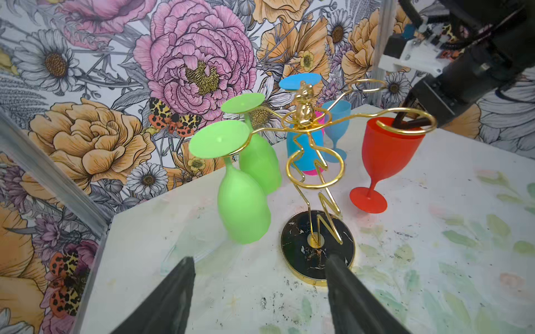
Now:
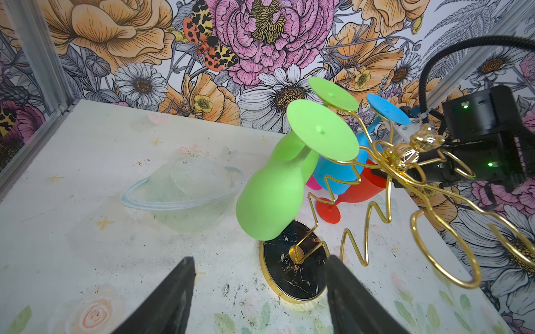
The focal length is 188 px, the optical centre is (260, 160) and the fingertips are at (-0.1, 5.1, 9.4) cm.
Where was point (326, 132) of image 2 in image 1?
[224, 137]
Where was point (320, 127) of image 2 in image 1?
[220, 138]
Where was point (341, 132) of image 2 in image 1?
[237, 130]
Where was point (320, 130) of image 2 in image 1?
[221, 140]
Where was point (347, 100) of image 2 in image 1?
[256, 99]
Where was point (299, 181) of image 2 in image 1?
[241, 179]
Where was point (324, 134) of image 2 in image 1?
[223, 141]
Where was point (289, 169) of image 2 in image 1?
[229, 176]
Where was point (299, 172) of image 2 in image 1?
[237, 174]
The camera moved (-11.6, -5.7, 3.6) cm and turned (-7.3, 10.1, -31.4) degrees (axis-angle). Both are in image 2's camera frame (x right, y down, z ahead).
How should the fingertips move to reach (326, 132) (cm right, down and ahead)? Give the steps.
Same point in image 1: (224, 137)
Lens distortion: small
Without the rotation = (224, 137) rotated by (7.3, -10.1, 31.4) degrees = (214, 86)
Parallax in x = 214 - 326 = -112 px
Pixels from centre = 214 - 260 = -46 px
Depth = (focal length * move right - pixels from centre * move ahead) / parallax = (188 * (-11.6) - (-46) * 3.6) / (-112) = (-2180.8 - (-165.6)) / (-112) = -2015.2 / (-112) = 18.0 cm
Right of the camera ≈ 6.2 cm
Down from the camera ≈ -2.5 cm
Offset = (right, down, depth) - fingertips = (6.2, -2.5, 18.0) - (-0.1, 5.1, 9.4) = (6.3, -7.6, 8.6) cm
Is that point where the fingertips would close? no
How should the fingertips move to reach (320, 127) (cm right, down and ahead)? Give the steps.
Same point in image 1: (220, 138)
Lens distortion: small
Without the rotation = (220, 138) rotated by (7.3, -10.1, 31.4) degrees = (209, 84)
Parallax in x = 209 - 320 = -111 px
Pixels from centre = 209 - 260 = -51 px
Depth = (focal length * move right - pixels from centre * move ahead) / parallax = (188 * (-11.6) - (-51) * 3.6) / (-111) = (-2180.8 - (-183.6)) / (-111) = -1997.2 / (-111) = 18.0 cm
Right of the camera ≈ 5.7 cm
Down from the camera ≈ -3.0 cm
Offset = (right, down, depth) - fingertips = (5.7, -3.0, 18.0) - (-0.1, 5.1, 9.4) = (5.8, -8.1, 8.6) cm
Is that point where the fingertips would close? no
